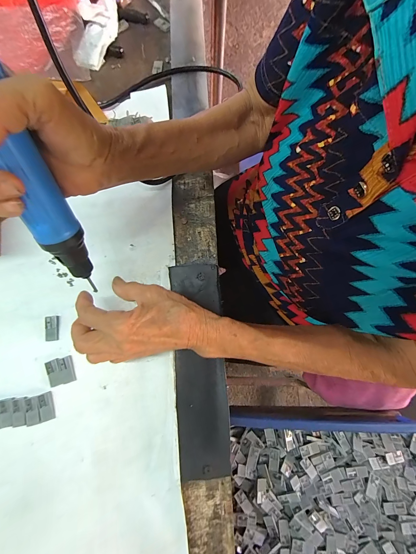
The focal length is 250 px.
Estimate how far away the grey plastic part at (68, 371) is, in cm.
27.0
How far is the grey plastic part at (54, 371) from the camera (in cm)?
27.0
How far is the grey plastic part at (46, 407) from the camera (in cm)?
26.1
